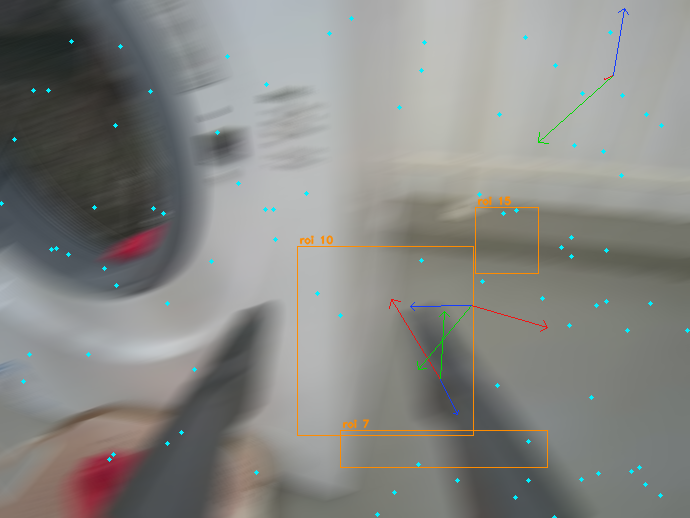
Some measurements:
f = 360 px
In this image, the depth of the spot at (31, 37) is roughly 39.4 centimetres.
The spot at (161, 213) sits 28.3 centimetres from the camera.
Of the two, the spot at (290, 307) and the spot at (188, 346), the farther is the spot at (188, 346).
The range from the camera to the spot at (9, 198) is 36.8 centimetres.
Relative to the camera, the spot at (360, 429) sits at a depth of 47.3 centimetres.
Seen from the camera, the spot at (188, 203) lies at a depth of 27.5 centimetres.
